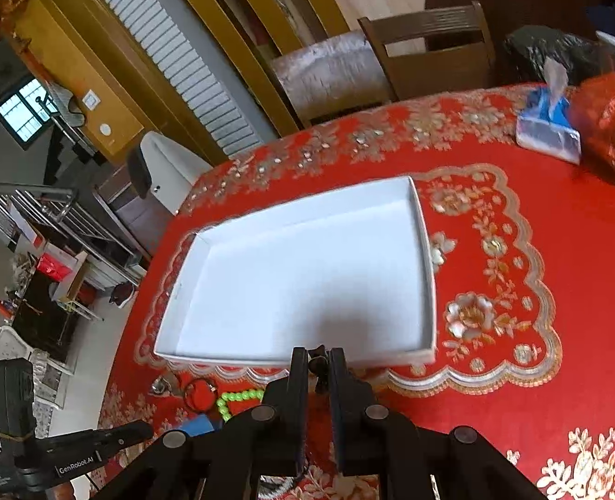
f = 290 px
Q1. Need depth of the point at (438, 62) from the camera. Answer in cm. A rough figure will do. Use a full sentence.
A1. In this image, the depth of the point at (438, 62) is roughly 66 cm.

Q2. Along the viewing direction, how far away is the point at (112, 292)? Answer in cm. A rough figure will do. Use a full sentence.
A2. The distance between the lens and the point at (112, 292) is 228 cm.

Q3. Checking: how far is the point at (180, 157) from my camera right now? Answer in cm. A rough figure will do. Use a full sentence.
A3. Relative to the camera, the point at (180, 157) sits at a depth of 88 cm.

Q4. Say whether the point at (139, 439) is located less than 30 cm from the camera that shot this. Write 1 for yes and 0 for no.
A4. 1

